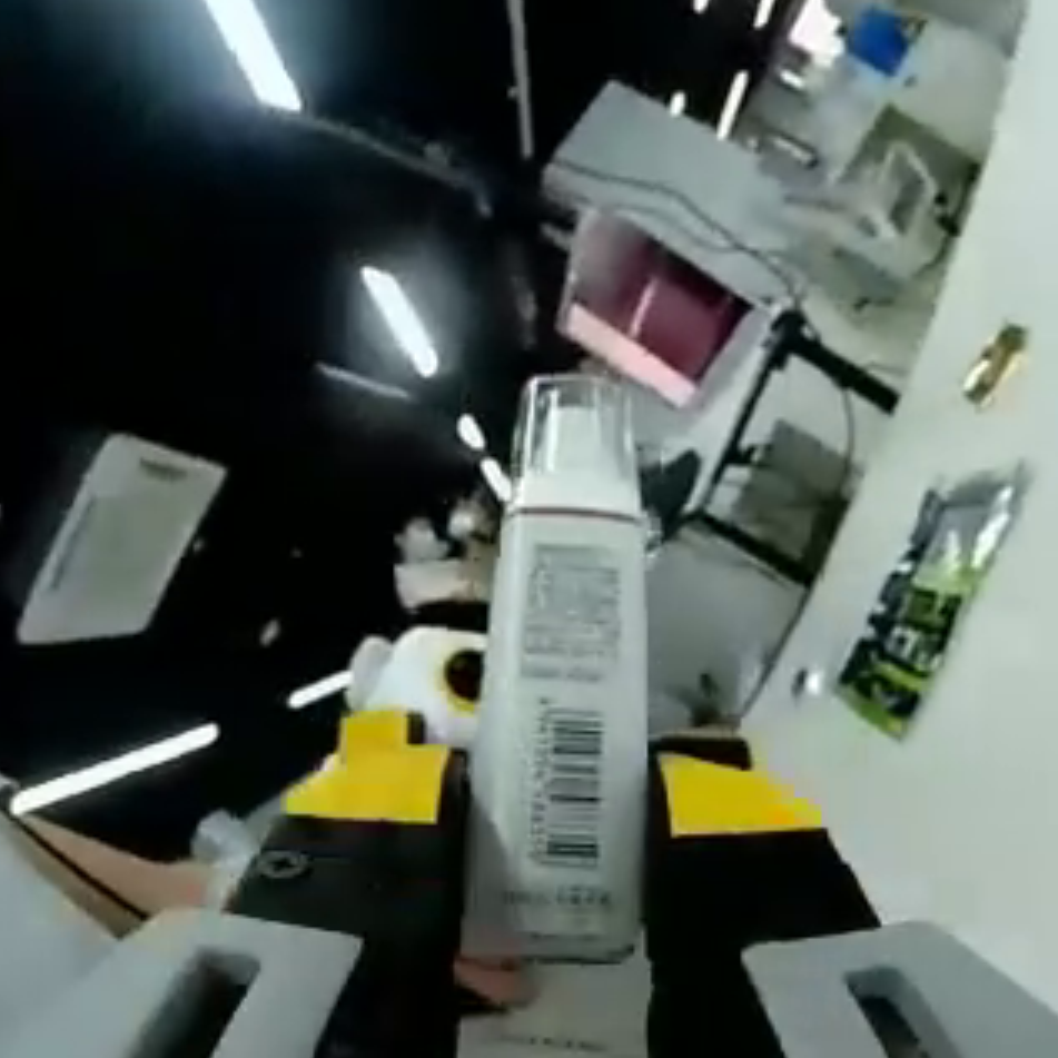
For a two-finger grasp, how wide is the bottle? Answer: approximately 0.026 metres
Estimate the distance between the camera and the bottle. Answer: approximately 0.106 metres
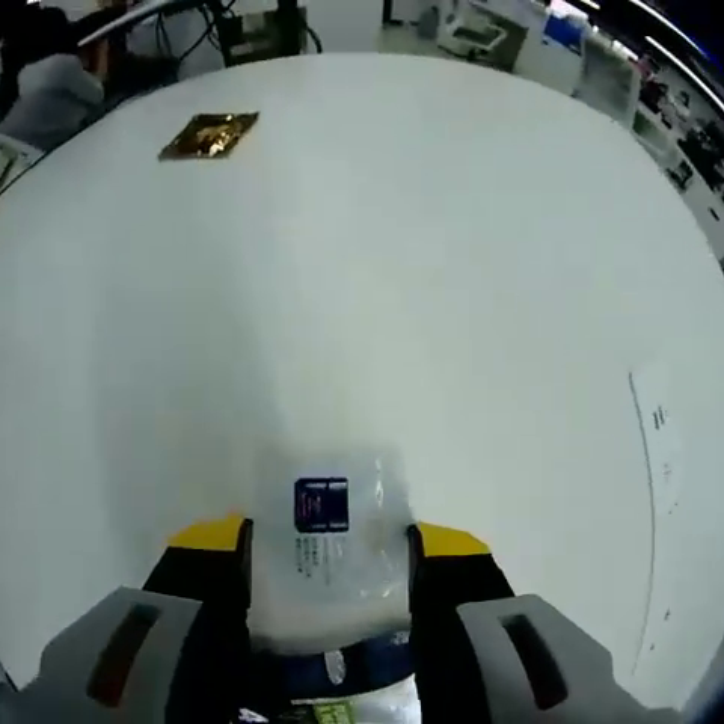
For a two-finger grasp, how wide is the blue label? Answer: approximately 0.021 metres
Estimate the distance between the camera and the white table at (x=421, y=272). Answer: approximately 0.145 metres
